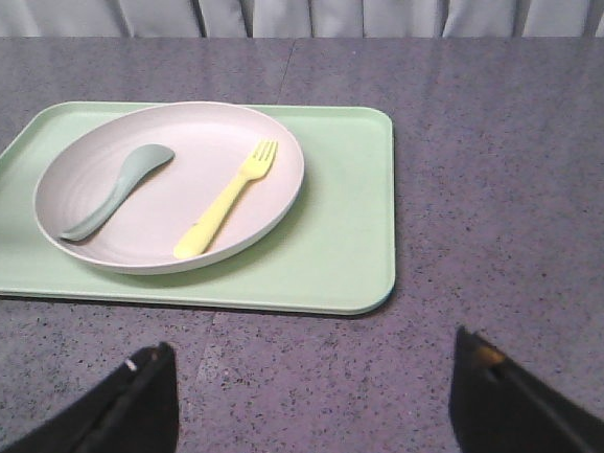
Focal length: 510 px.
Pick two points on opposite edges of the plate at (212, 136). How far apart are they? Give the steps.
Real span: about 22.0 cm
Opposite edges: (36, 218), (303, 158)
Apparent span = sqrt((303 - 36)^2 + (218 - 158)^2) = 274 px
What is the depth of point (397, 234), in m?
0.419
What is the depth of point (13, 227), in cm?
44.6
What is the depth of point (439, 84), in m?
0.594
